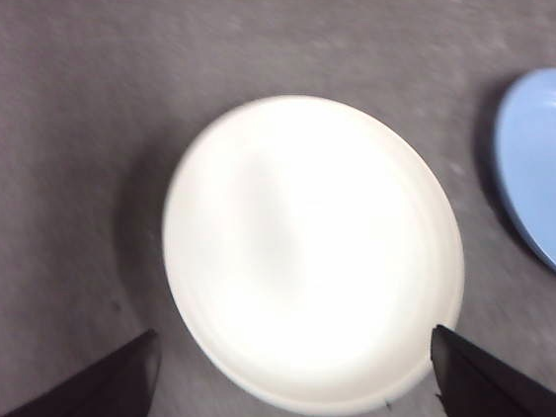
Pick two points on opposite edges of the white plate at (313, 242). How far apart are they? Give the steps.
True span ≈ 20.8 cm
Edge pixels: (239, 384), (383, 124)
Apparent span = √((383 − 239)² + (384 − 124)²) = 297 px
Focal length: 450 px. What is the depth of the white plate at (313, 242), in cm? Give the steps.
Distance from the camera = focal length × true span / apparent span = 450 × 20.8 / 297 = 31.5 cm
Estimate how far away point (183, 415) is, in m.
0.265
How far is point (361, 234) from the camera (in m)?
0.325
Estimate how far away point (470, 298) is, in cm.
34.1
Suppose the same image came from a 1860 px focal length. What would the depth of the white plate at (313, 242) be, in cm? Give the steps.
Distance from the camera = focal length × true span / apparent span = 1860 × 20.8 / 297 = 130.3 cm
